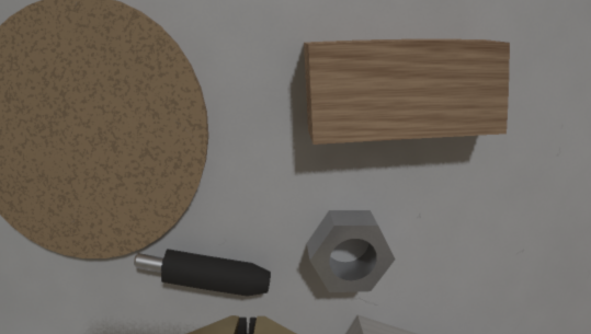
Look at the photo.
Q: Of the block at <406, 89> and the plug at <207, 272>, which one is farther from the camera?
A: plug
Q: Tell me how far it is between the nut at <354, 269> and point <41, 183>. Answer in cm. Leave out the unit.
A: 11.7
Q: please estimate depth for the nut at <354, 269>
Answer in cm. Leave out the unit.
A: 16.5
Q: Is the camera more than 30 centimetres away from the coaster at <86, 126>? (Y/N)
A: N.
Q: Can you tell how far point <114, 113> is from the camera in cm? Leave out the unit.
A: 14.6
Q: What's nearer the camera in this picture, point <307, 135> or point <316, 101>?
A: point <316, 101>
Q: Need to know the nearer one: point <41, 183> or point <22, 330>.
A: point <41, 183>
